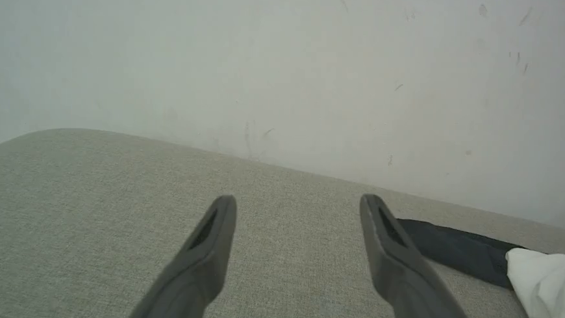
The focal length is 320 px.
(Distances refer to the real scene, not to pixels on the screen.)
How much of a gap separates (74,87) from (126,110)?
10.2cm

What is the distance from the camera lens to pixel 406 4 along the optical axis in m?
0.45

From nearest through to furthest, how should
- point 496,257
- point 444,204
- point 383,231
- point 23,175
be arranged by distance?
point 383,231 < point 496,257 < point 23,175 < point 444,204

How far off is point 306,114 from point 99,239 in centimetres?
37.1

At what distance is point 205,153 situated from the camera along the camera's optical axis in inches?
17.95

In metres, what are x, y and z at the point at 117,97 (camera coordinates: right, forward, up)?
(-0.299, 0.603, 0.111)

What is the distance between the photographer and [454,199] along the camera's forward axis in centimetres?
57.5

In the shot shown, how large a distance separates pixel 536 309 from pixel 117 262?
1.073 ft

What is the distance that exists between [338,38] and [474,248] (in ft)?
1.15

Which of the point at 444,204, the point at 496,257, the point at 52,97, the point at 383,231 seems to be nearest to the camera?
the point at 383,231

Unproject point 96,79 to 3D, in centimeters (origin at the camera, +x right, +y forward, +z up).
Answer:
(-33.1, 59.4, 14.1)

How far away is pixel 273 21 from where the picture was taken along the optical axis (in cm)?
49.9

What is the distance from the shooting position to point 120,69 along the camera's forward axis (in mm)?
578

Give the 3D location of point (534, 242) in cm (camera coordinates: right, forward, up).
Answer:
(30.9, 36.4, -10.4)

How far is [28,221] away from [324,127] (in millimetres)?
414

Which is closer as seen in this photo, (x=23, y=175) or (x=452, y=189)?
(x=23, y=175)

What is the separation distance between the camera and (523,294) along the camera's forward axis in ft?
0.81

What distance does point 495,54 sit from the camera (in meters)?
0.46

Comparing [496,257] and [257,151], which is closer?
[496,257]

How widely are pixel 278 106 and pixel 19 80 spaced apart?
49.3 cm

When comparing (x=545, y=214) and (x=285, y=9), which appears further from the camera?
(x=545, y=214)

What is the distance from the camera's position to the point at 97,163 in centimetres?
38.2

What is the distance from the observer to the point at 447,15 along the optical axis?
448 millimetres
